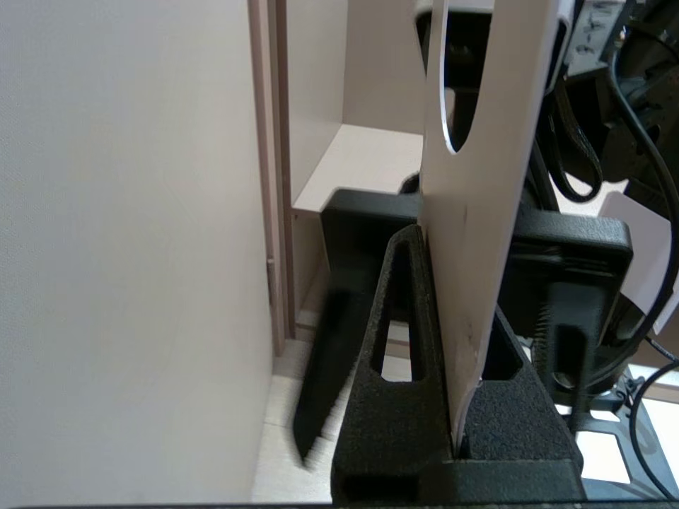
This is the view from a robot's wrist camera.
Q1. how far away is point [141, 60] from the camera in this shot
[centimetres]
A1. roughly 46.9 centimetres

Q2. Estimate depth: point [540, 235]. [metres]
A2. roughly 0.165 metres

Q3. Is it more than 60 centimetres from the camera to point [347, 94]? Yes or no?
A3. yes

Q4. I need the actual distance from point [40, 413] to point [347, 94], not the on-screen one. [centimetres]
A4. roughly 119.5 centimetres

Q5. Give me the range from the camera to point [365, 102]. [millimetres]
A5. roughly 1381 millimetres

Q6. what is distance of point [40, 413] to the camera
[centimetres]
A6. roughly 38.3 centimetres

